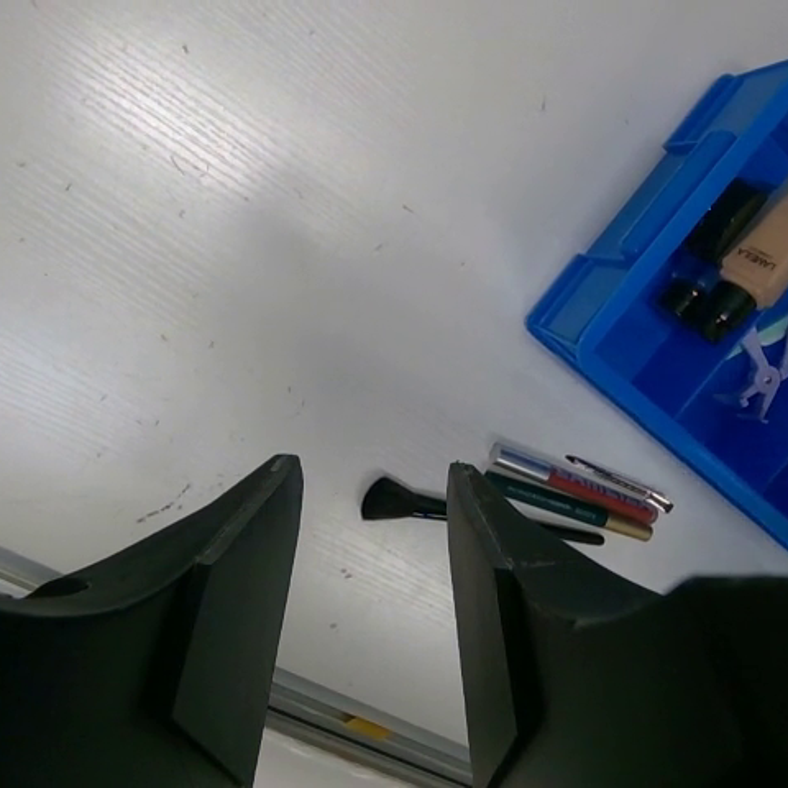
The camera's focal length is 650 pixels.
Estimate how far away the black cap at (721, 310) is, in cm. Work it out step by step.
Physical span ≈ 2.2 cm
Edges: (708, 297), (737, 326)
Span in pixels = √((737 - 708)² + (326 - 297)²) = 41 px
Distance from the camera = focal length · physical span / span in pixels = 650 · 2.2 / 41 = 34.9 cm
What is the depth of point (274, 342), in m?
0.37
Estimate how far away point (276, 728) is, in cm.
45.4
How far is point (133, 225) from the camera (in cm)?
34.2
